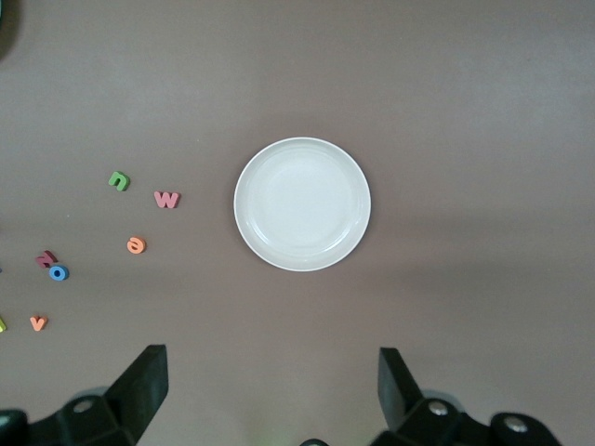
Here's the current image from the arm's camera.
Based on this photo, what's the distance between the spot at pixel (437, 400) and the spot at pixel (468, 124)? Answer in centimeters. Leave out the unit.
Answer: 49.7
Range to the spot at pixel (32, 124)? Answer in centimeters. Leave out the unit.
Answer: 52.8
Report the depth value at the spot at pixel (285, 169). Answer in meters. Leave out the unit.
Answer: 0.531
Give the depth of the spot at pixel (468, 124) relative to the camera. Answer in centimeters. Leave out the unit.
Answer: 51.8
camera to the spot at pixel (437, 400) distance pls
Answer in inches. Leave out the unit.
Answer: 4.3
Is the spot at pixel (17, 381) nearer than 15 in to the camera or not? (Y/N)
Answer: N
